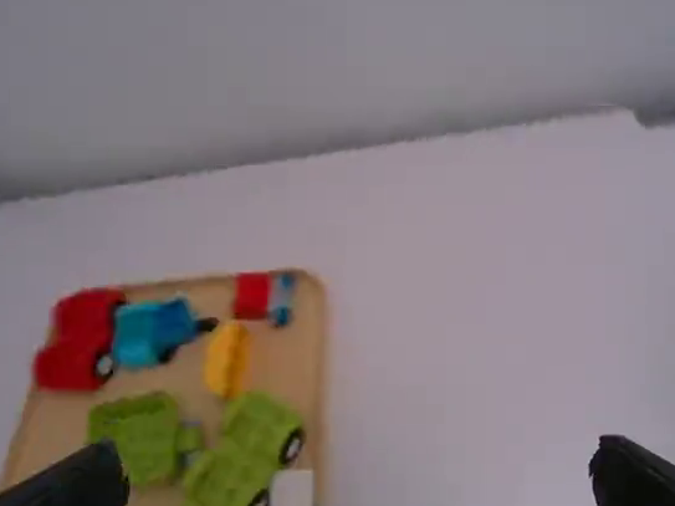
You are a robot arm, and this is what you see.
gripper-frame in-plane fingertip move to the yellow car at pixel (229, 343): 4.1 inches left, 5.5 inches down
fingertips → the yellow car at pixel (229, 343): 12.3 inches
